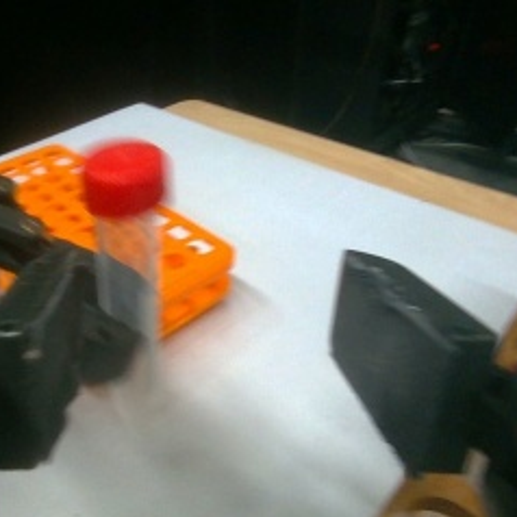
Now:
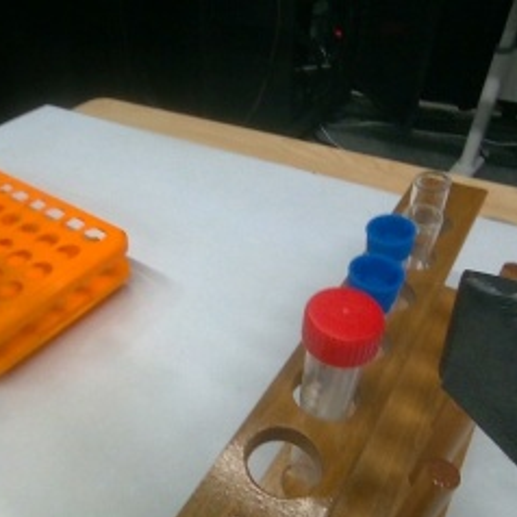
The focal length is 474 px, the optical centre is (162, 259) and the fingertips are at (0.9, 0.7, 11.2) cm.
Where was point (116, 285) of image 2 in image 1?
[215, 300]
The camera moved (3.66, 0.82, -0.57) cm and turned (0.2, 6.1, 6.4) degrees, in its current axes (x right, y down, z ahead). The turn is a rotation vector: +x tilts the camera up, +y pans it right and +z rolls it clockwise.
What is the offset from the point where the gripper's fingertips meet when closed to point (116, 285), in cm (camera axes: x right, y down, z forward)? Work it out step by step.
Match in image 1: (215, 300)
Lens distortion: small
Corrected for the turn = (215, 300) rotated by (-0.2, -6.1, -6.4) degrees = (169, 298)
Disparity in x = 169 - 116 = 53 px
Pixels from centre = 169 - 162 = 7 px
Depth = (focal length * move right - pixels from centre * move ahead) / disparity = (474 * 3.66 - 7 * (-0.57)) / 53 = (1734.84 - (-3.99)) / 53 = 1738.83 / 53 = 32.8 cm
Right of the camera = (x - centre x) * depth / focal length = (116 - 162) * 32.8 / 474 = -3.2 cm
Down from the camera = (y - centre y) * depth / focal length = (285 - 259) * 32.8 / 474 = 1.8 cm
Offset = (right, down, depth) - fingertips = (-3.2, 1.8, 32.8) - (0.9, 0.7, 11.2) = (-4.1, 1.1, 21.6) cm
Would closing now pinch that exact spot? no
